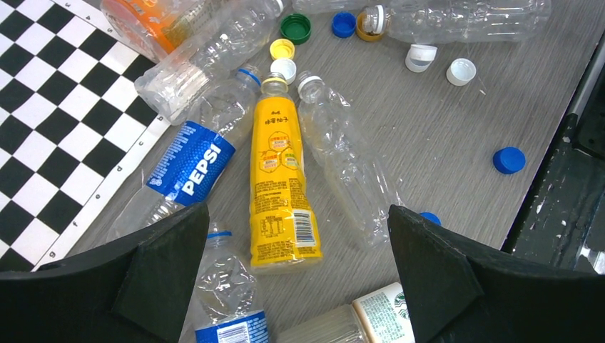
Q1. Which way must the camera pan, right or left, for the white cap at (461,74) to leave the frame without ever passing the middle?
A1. left

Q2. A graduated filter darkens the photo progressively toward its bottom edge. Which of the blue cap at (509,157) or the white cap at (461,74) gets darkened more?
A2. the blue cap

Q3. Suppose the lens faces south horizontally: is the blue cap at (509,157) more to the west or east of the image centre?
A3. west

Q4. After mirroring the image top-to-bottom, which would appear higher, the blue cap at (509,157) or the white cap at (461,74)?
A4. the blue cap

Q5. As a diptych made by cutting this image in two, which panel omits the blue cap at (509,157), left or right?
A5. left

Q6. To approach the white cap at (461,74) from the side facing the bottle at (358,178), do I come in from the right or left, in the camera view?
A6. left

